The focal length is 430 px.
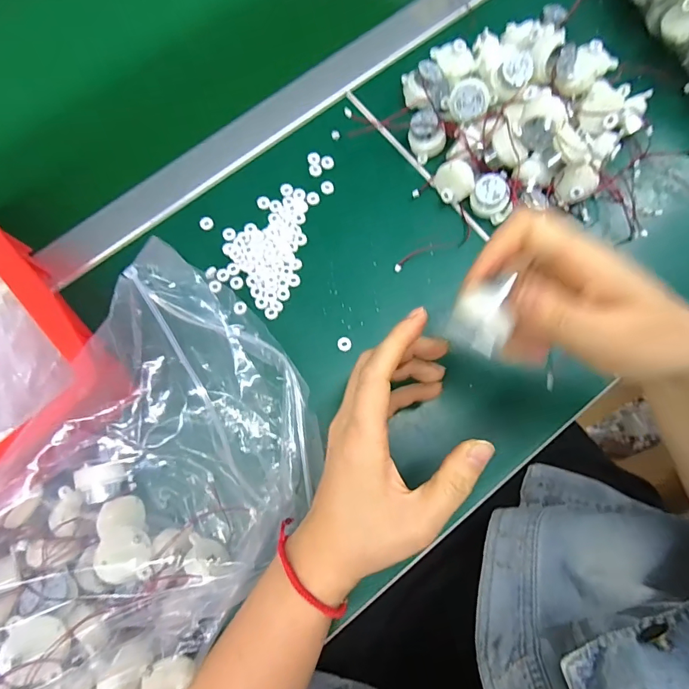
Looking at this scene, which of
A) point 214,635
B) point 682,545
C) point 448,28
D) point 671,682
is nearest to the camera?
point 671,682

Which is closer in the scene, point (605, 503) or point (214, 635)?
point (214, 635)

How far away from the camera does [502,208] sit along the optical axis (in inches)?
14.39

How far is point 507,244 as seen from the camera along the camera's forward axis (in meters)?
0.215

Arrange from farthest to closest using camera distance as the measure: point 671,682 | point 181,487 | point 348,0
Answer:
point 348,0 > point 181,487 > point 671,682

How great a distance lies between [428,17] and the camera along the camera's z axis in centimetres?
41.7

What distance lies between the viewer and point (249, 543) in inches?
11.54

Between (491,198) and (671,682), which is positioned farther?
(491,198)

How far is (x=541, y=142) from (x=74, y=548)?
45.1 centimetres

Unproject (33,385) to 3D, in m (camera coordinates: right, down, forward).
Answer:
(-0.215, 0.028, 0.297)

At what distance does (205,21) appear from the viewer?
65.8 cm

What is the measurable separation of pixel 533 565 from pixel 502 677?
0.109 m

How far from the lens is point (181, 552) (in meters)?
0.292

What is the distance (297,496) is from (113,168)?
652 mm

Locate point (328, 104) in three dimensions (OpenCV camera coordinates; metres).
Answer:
(-0.015, -0.224, 0.401)

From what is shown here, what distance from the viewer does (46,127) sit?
2.027 ft

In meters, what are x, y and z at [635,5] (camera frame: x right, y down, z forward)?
(0.273, -0.318, 0.404)

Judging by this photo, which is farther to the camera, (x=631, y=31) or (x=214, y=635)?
(x=631, y=31)

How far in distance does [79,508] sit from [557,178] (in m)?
0.449

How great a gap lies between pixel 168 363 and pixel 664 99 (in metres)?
0.501

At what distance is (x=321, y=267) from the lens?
1.202 feet

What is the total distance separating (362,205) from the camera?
377mm

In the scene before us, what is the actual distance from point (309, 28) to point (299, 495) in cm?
73.6
